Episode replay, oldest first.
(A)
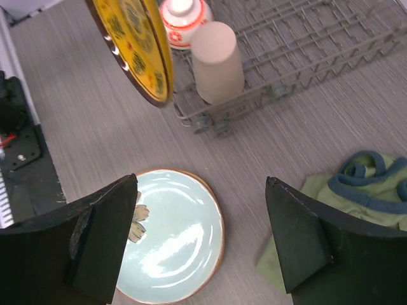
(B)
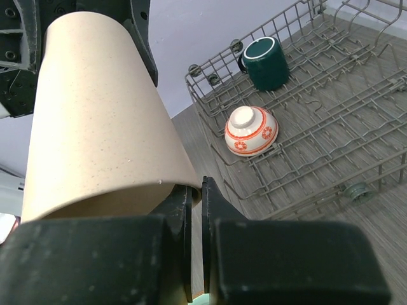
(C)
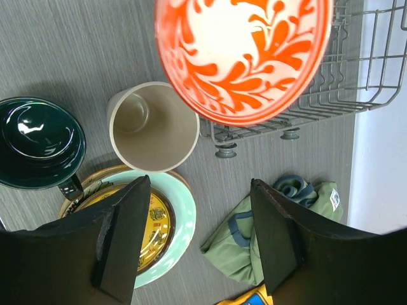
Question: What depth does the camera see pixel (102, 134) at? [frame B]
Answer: 10.5 cm or so.

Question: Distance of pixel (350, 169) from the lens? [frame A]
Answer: I'd estimate 37.1 cm.

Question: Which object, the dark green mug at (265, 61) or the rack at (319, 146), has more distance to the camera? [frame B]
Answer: The dark green mug is more distant.

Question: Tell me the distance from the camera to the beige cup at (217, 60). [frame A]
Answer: It's about 31.9 cm away.

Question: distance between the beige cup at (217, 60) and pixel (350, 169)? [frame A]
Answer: Just about 25.3 cm.

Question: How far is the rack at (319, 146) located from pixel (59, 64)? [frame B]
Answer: About 41.8 cm, straight-line.

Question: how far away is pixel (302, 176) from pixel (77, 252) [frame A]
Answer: That's roughly 37.6 cm.

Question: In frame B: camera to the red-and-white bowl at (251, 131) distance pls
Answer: Close to 47.1 cm.

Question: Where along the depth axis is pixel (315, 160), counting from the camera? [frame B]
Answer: Its depth is about 42.5 cm.

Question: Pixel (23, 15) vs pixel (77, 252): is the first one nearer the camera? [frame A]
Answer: no

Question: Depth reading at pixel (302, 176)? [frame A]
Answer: 40.0 cm from the camera.

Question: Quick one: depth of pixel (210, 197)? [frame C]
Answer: About 44.7 cm.

